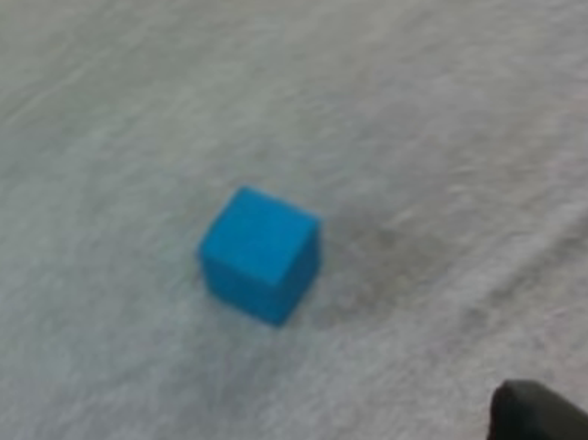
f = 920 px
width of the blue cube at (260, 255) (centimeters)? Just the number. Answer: 4.8
